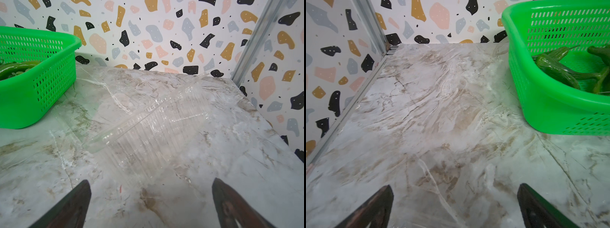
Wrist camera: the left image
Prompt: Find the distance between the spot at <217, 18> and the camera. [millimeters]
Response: I'd estimate 394 millimeters.

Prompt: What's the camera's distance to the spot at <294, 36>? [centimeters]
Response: About 31.3 centimeters from the camera.

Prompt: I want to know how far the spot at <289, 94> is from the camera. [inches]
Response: Maybe 12.3 inches.

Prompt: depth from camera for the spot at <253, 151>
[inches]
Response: It's about 9.2 inches away.

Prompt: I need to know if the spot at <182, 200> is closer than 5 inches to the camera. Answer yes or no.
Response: no

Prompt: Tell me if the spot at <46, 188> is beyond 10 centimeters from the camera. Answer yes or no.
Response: yes

